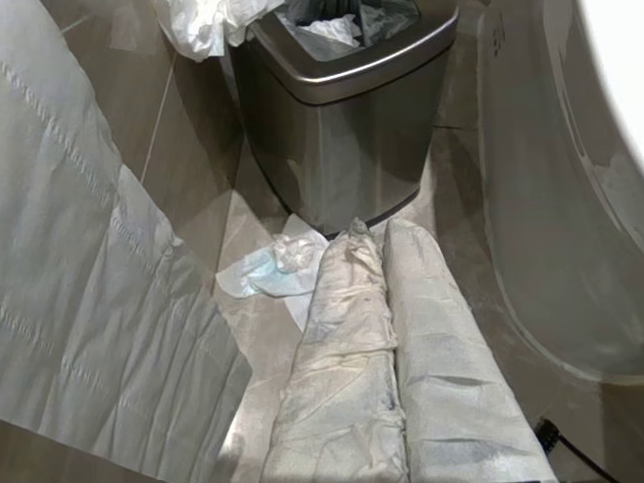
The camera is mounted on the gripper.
How far away from the viewer does the steel bin @ (343, 105) sit? Roughly is fine. -> Around 56 centimeters
What depth would a depth sensor at the camera report for the surface at (157, 308)? Roughly is fine. -> Around 28 centimeters
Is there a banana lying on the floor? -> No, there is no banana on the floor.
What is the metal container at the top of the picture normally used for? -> Holding trash
Which one's further back, the surface at (65, 454) or the surface at (288, 53)? -> The surface at (288, 53)
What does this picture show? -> Two cloth-wrapped gripper fingers reach toward crumpled tissues on a tiled floor beside a metal trash bin, with a quilted pale sheet on the left.
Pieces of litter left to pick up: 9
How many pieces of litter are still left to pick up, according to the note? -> 9 pieces
